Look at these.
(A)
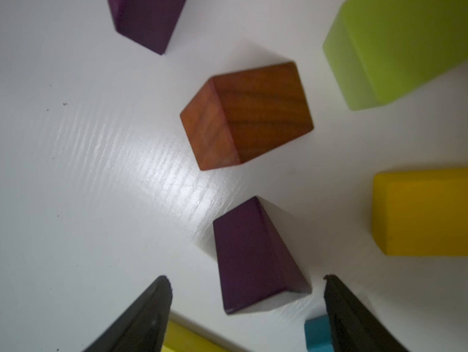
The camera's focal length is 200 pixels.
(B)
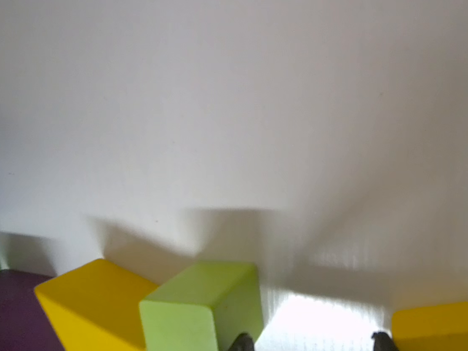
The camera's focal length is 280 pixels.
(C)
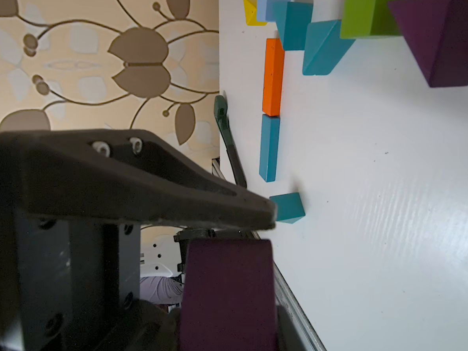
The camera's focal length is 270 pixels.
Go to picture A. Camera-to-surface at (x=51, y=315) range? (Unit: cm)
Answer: 15.9
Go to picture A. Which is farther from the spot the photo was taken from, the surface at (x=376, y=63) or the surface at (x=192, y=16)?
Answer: surface at (x=192, y=16)
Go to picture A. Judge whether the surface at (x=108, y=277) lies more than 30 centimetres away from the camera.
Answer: No
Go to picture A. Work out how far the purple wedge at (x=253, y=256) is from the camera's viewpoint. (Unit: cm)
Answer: 9.3
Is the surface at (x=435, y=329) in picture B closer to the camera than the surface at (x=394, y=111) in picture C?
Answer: Yes
